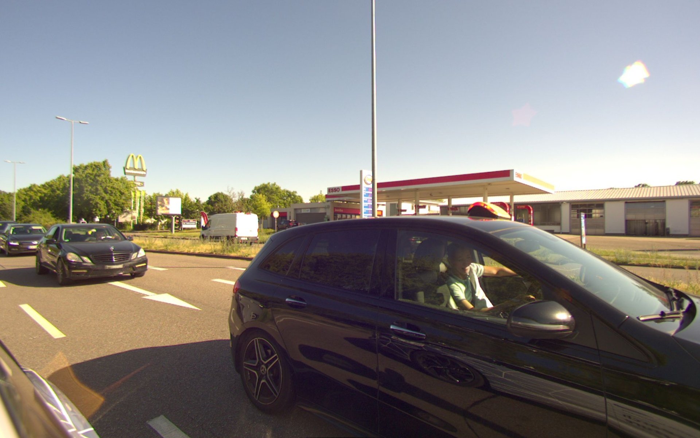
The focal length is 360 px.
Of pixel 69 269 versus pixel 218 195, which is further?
pixel 218 195

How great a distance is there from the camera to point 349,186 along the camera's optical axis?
45.1 m

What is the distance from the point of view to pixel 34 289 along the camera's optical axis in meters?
8.29

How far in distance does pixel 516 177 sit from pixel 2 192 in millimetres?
73826

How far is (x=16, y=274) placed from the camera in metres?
11.0

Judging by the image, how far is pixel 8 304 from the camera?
6653 mm

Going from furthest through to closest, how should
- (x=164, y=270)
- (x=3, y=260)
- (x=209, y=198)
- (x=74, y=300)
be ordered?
(x=209, y=198) > (x=3, y=260) > (x=164, y=270) > (x=74, y=300)

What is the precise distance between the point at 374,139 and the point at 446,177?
1054 inches

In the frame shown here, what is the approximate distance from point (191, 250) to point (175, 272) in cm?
651

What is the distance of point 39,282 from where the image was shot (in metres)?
9.44

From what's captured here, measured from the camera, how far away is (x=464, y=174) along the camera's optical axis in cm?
3505

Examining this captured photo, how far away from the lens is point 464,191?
43238mm

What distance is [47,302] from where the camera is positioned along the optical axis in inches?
271

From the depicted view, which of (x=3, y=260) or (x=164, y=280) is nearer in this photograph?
(x=164, y=280)

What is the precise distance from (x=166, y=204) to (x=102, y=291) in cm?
5249

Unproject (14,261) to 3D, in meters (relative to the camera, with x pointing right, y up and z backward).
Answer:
(-13.56, -1.73, -14.93)

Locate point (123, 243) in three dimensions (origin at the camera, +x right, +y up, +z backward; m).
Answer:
(-6.09, -0.69, -10.04)

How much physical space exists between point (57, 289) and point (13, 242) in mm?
11523

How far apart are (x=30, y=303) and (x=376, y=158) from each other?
8.92 m

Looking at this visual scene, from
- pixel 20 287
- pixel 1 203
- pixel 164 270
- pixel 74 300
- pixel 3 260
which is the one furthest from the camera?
pixel 1 203

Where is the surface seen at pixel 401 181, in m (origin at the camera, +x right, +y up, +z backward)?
(6.30, 3.88, -39.92)

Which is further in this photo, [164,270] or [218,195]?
[218,195]

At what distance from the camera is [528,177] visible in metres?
35.7
